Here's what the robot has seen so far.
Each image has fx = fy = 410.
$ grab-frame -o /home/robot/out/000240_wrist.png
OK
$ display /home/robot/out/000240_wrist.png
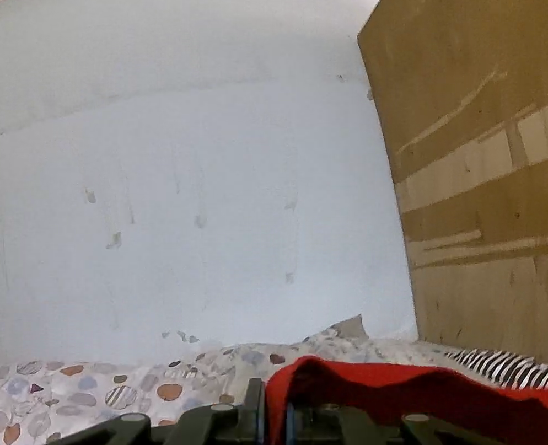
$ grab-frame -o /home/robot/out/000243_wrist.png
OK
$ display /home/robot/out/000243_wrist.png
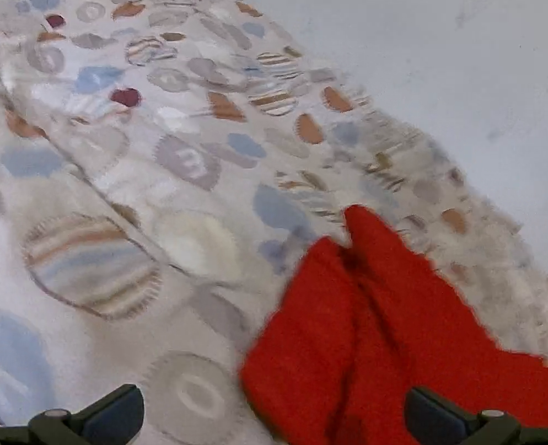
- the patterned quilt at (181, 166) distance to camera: 1.0 feet
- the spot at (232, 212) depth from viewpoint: 1.0 feet
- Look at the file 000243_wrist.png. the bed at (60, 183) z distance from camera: 0.8 feet
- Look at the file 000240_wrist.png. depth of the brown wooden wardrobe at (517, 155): 3.5 feet
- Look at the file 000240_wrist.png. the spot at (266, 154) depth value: 6.2 feet
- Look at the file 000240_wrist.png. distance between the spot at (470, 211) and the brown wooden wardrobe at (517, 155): 1.1 feet
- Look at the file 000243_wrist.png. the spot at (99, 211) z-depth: 0.8 feet
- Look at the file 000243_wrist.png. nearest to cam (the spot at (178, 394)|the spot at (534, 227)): the spot at (178, 394)
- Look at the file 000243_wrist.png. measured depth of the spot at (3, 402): 0.5 feet
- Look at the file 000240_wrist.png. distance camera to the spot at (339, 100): 6.5 feet
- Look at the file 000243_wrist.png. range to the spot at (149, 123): 1.3 feet
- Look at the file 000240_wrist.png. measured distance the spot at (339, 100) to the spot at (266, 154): 1.6 feet
